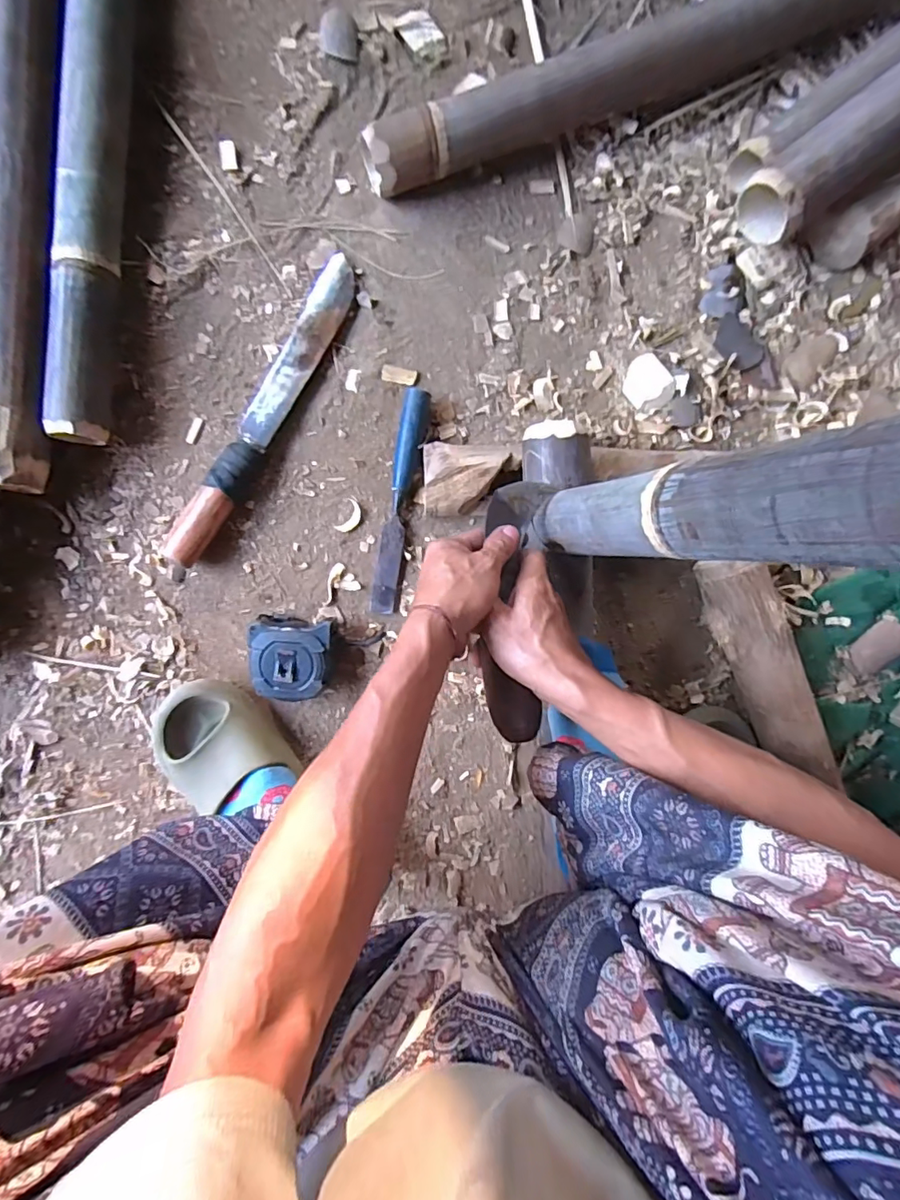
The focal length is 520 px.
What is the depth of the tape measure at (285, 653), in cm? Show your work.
Edge pixels: (290, 616), (290, 702)
Physical size ~ 8.8 cm
Size in pixels = 702 - 616 = 86 px
Depth = focal length * physical size / size in pixels = 520 * 8.8 / 86 = 53.2 cm
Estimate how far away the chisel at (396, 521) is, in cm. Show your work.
Edge pixels: (420, 388), (380, 615)
Physical size ~ 23.9 cm
Size in pixels = sqrt((420 - 380)**2 + (615 - 388)**2) = 230 px
Depth = focal length * physical size / size in pixels = 520 * 23.9 / 230 = 54.0 cm
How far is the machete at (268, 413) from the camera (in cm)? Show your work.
Edge pixels: (352, 266), (174, 569)
Physical size ~ 35.1 cm
Size in pixels = sqrt((352 - 174)**2 + (569 - 266)**2) = 351 px
Depth = focal length * physical size / size in pixels = 520 * 35.1 / 351 = 52.0 cm
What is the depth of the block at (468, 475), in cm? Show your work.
Edge pixels: (422, 462), (519, 462)
Physical size ~ 10.0 cm
Size in pixels = 519 - 422 = 97 px
Depth = focal length * physical size / size in pixels = 520 * 10.0 / 97 = 53.6 cm
